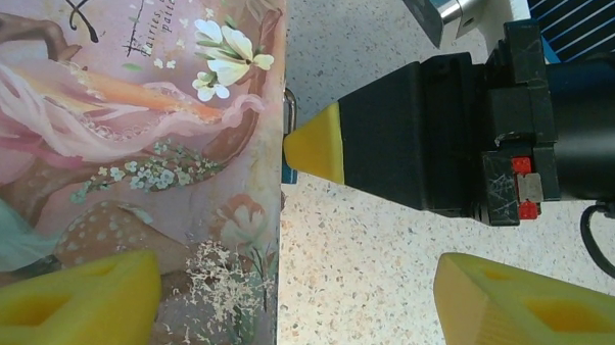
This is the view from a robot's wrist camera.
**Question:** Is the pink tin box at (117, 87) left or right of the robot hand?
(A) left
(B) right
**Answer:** A

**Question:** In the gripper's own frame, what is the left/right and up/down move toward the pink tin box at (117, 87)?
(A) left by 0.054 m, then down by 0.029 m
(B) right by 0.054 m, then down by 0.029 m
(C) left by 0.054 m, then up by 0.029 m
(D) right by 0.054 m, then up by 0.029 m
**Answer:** C

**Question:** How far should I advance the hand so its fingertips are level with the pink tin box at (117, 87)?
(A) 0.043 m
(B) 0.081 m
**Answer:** A

